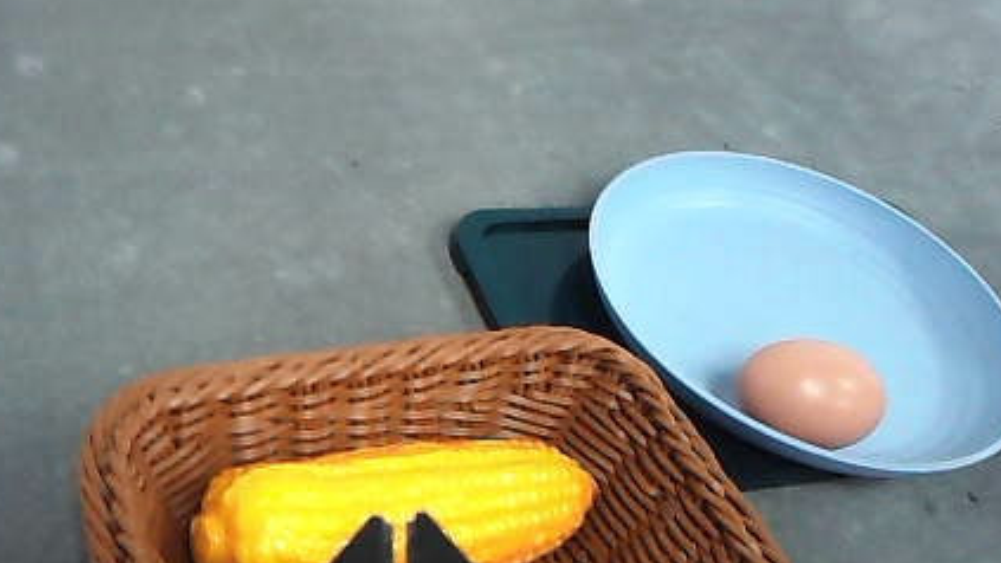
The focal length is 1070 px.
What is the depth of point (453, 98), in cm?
60.7
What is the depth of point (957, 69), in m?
0.782
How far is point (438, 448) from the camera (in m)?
0.348
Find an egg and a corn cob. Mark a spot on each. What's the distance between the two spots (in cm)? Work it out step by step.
Egg: pixel (812, 389), depth ≈ 43.3 cm
Corn cob: pixel (275, 521), depth ≈ 30.8 cm
Difference across the image ≈ 20.1 cm
Depth difference = 43.3 − 30.8 = 12.5 cm
Distance = √(difference across the image² + depth difference²) = √(20.1² + 12.5²) = 23.7 cm
